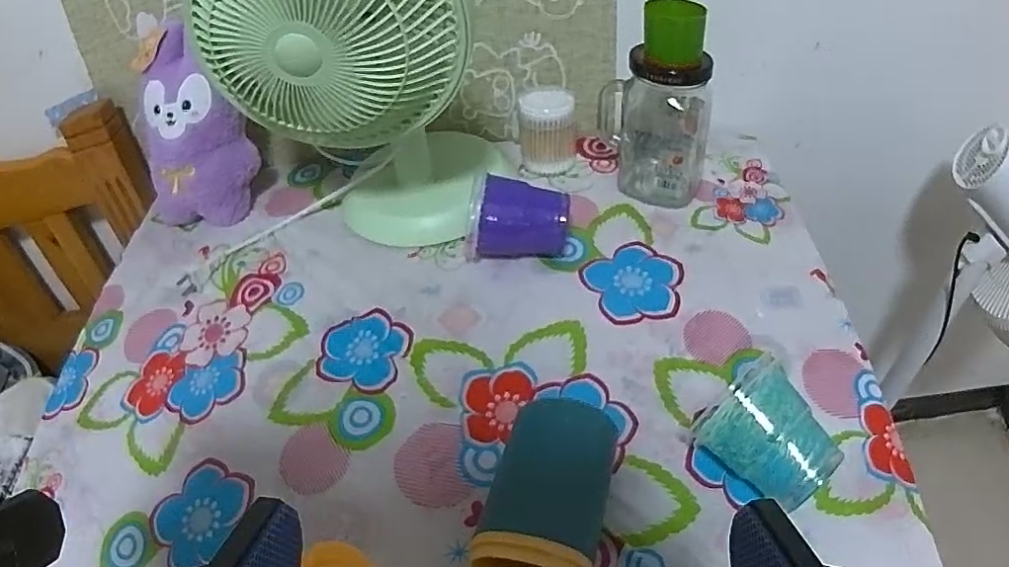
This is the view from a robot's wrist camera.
If a sheet were pulled sideways across the picture so it covered the purple cup before the purple plush toy, which side would it come from, left or right?
right
Does a band rising from the image's bottom edge touch the purple cup before it touches the green fan?
yes
If you cropped inward from the right edge of this photo, which would be cut off first, the purple cup or the green fan?
the purple cup
